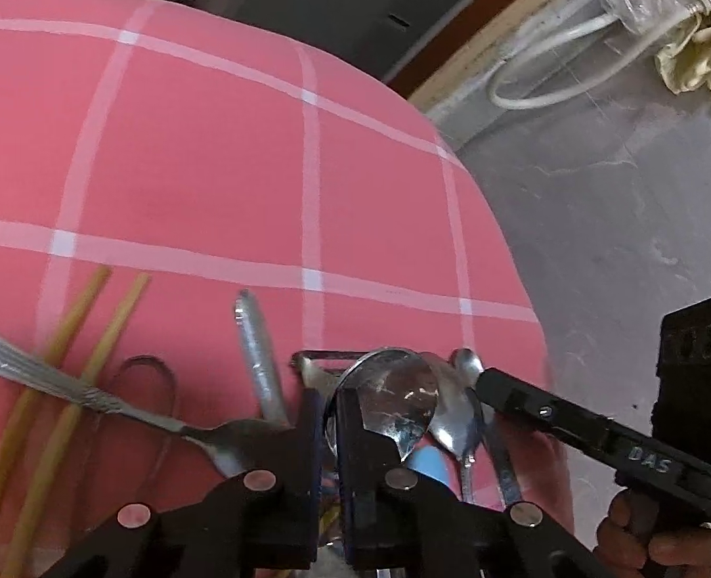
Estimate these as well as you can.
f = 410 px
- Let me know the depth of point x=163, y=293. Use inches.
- 5.1in
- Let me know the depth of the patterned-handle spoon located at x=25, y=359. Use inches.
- 3.5in
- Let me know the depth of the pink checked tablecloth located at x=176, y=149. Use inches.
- 5.7in
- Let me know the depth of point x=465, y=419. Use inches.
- 6.8in
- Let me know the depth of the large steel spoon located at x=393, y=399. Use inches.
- 6.0in
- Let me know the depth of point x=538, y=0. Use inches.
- 20.5in
